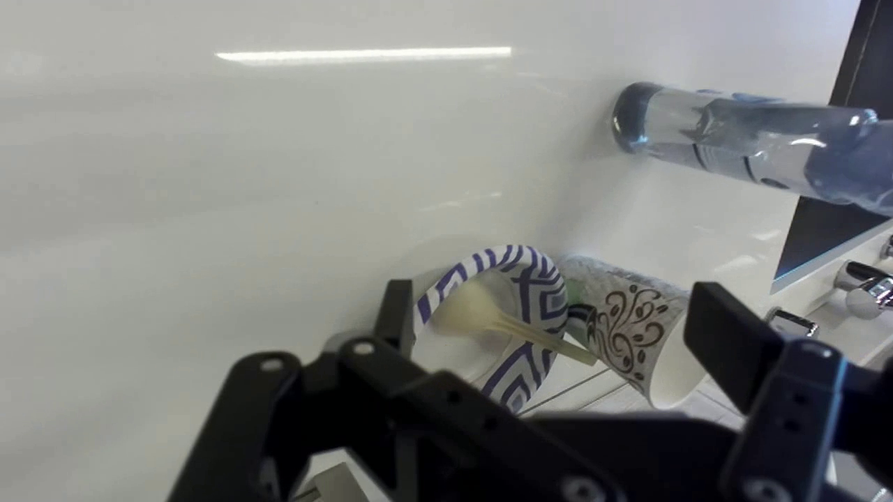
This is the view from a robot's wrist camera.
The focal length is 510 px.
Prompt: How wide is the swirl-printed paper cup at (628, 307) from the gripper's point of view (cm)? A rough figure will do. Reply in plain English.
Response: The swirl-printed paper cup at (628, 307) measures 7 centimetres across.

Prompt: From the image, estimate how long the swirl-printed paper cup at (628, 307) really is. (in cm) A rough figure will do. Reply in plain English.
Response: Judging from the image, the swirl-printed paper cup at (628, 307) is about 12 centimetres long.

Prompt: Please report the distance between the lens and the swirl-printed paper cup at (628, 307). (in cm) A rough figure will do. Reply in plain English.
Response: The camera is separated from the swirl-printed paper cup at (628, 307) by 34 centimetres.

